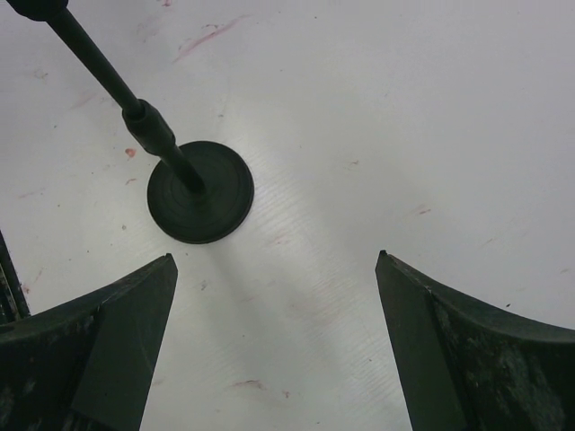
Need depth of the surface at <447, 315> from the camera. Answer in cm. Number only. 8.4
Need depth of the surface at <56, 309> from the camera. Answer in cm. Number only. 9.2
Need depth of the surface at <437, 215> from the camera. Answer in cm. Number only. 34.9
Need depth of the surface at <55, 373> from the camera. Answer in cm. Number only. 7.3
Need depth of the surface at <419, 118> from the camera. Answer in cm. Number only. 38.1
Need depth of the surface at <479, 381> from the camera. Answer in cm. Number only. 7.0
